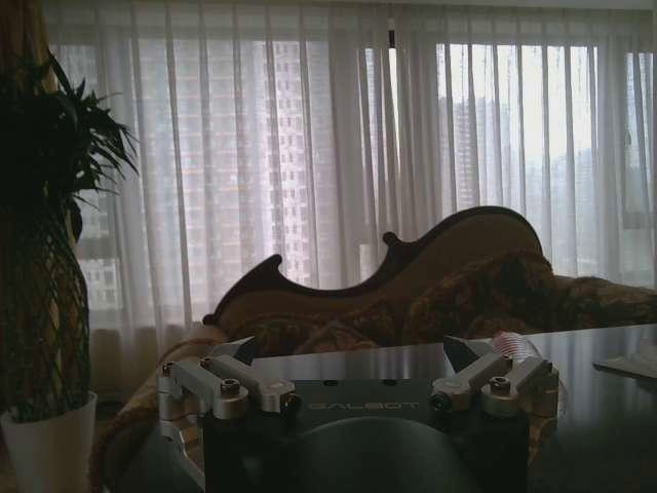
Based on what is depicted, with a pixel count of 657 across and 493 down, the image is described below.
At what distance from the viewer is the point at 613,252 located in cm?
282.1

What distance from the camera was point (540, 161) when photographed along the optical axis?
2.709 metres

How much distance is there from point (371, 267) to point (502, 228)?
84.3 centimetres

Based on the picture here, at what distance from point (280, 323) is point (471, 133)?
1845 millimetres

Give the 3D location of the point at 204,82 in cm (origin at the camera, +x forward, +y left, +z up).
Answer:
(235.7, 72.9, 98.2)

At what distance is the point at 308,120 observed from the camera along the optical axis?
245.1 cm

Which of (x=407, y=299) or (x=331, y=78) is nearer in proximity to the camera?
(x=407, y=299)

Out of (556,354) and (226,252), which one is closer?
(556,354)

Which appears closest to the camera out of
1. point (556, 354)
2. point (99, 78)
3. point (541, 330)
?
point (556, 354)

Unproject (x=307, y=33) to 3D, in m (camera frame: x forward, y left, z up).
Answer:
(2.433, 0.133, 1.312)

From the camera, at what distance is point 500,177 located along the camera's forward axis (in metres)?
2.685

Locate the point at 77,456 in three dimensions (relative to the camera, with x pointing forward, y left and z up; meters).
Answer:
(1.591, 1.000, -0.819)

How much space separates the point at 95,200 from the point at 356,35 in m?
1.851

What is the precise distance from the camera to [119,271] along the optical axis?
236.6 cm

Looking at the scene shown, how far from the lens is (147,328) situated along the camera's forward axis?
2386mm

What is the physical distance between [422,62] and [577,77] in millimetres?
1100

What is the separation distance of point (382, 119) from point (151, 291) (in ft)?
5.742

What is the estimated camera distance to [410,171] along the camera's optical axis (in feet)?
8.452

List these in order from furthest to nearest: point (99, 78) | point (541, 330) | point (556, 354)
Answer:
point (99, 78)
point (541, 330)
point (556, 354)

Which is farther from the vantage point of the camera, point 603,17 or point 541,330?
point 603,17

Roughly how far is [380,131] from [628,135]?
1.787 m

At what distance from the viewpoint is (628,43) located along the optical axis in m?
2.764

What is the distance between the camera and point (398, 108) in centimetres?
256.7
